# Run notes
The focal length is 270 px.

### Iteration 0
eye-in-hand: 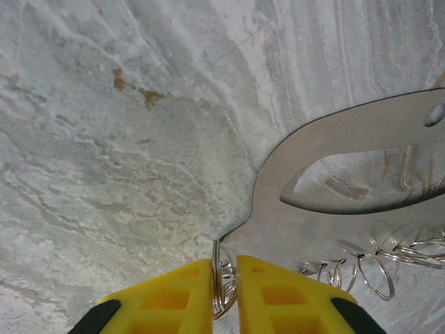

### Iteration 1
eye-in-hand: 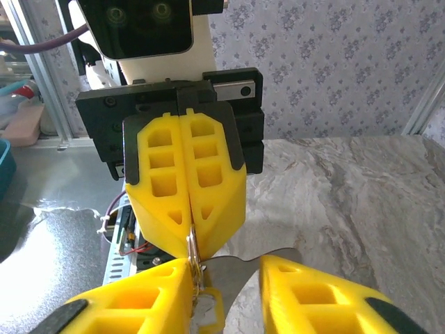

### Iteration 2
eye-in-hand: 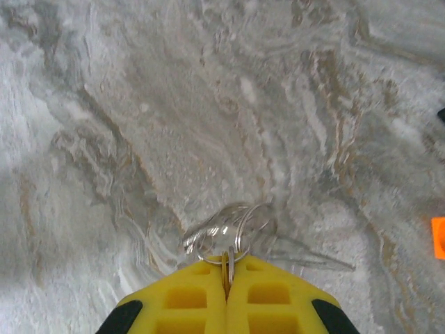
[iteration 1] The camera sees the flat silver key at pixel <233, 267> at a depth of 11.5 cm.
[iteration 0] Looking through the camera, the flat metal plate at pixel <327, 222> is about 10.9 cm away.
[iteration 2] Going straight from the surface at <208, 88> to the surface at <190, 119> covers 4.1 cm.
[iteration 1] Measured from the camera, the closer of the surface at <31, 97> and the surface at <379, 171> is the surface at <379, 171>.
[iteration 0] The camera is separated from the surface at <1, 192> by 6.6 cm.
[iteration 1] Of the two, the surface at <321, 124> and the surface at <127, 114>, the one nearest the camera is the surface at <127, 114>.
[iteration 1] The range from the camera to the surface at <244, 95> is 15.9 cm.
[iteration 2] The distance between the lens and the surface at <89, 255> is 26.1 cm.
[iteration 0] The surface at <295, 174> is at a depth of 8.8 cm.
